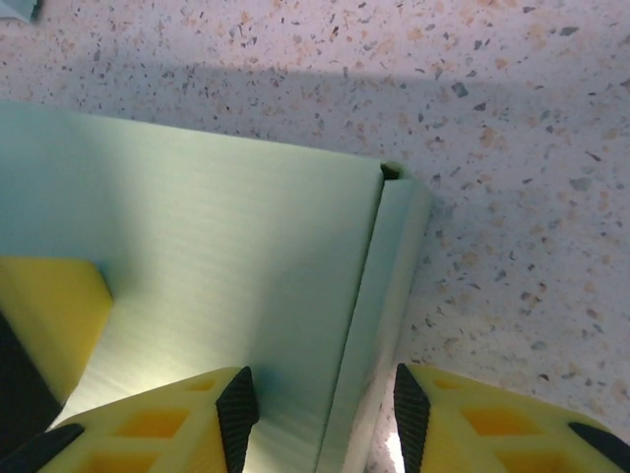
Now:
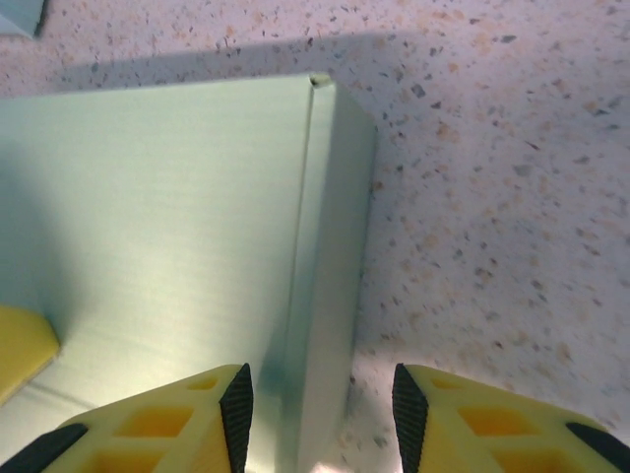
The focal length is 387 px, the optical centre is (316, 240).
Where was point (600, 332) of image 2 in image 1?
out of view
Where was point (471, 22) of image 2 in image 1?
[524, 10]
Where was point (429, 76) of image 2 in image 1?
[473, 73]
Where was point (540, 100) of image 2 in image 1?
[605, 103]
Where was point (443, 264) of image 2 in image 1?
[484, 286]
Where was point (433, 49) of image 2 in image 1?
[478, 42]
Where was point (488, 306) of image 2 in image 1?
[534, 334]
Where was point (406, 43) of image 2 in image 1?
[446, 34]
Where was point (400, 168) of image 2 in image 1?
[436, 176]
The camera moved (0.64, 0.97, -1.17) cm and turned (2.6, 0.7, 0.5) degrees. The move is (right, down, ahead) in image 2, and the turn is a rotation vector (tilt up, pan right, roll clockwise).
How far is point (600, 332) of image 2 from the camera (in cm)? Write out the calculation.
Match in image 1: out of view, so can't triangulate
Estimated depth: about 10.2 cm
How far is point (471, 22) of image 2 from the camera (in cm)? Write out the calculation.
Match in image 1: (524, 10)
Lens distortion: small
Without the rotation = (524, 10) rotated by (-2.6, -0.7, -0.5) degrees = (511, 33)
Disparity in x = 511 - 471 = 40 px
Pixels from centre = 511 - 316 = 195 px
Depth = (focal length * move right - pixels from centre * move ahead) / disparity = (387 * 0.64 - 195 * (-1.17)) / 40 = (247.68 - (-228.15)) / 40 = 475.83 / 40 = 11.9 cm
